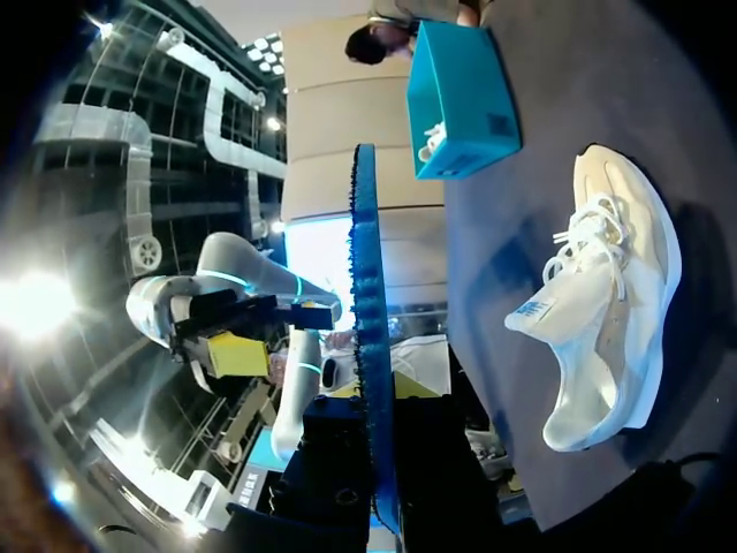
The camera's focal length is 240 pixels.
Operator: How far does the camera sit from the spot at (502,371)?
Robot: It's roughly 0.49 meters from the lens.
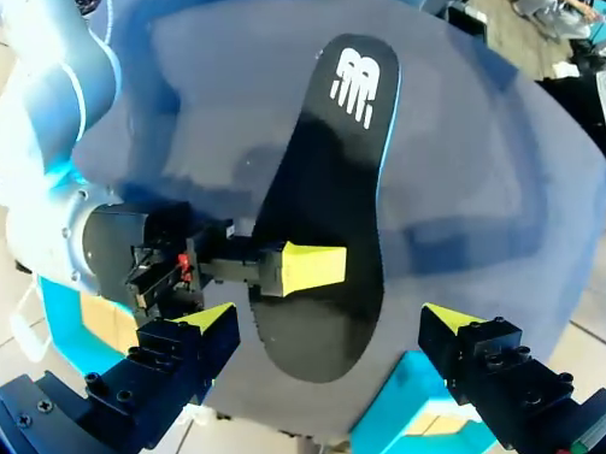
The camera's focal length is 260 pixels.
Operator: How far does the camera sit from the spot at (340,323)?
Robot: It's roughly 0.16 meters from the lens.
